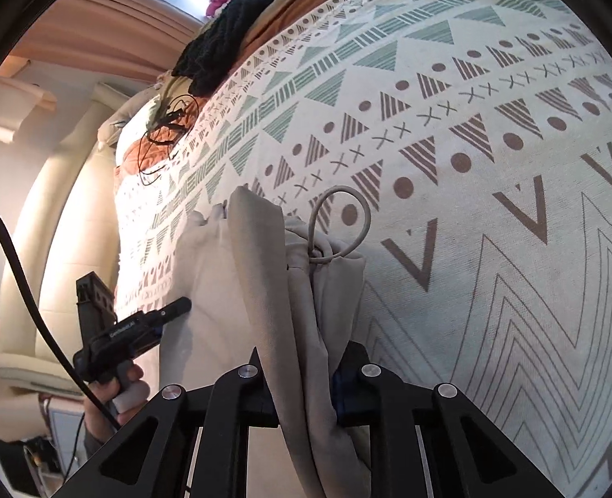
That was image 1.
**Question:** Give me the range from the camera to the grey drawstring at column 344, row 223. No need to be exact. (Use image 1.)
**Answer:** 180 millimeters

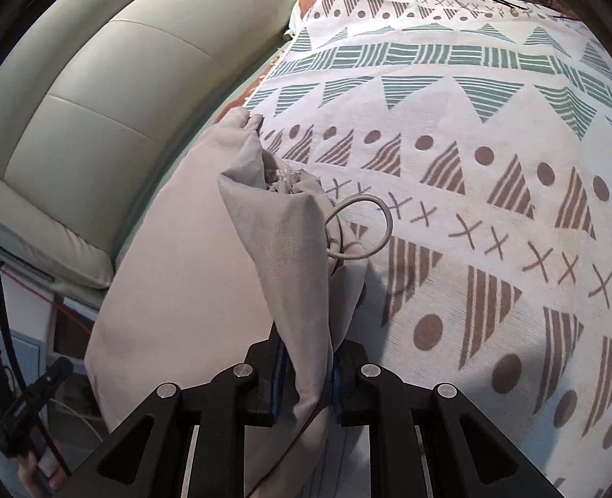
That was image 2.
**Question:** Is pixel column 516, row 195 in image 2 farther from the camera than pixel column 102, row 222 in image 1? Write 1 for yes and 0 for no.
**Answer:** 0

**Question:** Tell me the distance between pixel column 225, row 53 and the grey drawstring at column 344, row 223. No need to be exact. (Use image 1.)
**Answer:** 744 millimeters

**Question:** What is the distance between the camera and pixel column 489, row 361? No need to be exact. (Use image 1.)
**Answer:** 91 millimeters

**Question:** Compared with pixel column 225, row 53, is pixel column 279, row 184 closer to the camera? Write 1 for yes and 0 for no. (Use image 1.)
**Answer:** 1

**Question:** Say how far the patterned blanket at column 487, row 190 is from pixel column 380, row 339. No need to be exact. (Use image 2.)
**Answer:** 105 millimeters

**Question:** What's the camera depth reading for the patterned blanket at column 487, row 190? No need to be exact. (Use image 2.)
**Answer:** 115 millimeters

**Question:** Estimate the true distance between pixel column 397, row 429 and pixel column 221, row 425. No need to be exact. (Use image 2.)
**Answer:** 46 millimeters

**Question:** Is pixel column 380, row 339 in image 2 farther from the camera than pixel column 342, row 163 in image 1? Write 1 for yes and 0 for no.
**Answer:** 0

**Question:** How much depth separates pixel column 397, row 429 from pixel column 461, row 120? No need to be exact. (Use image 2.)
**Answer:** 93 millimeters

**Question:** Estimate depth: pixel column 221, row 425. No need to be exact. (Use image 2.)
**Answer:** 51 millimeters

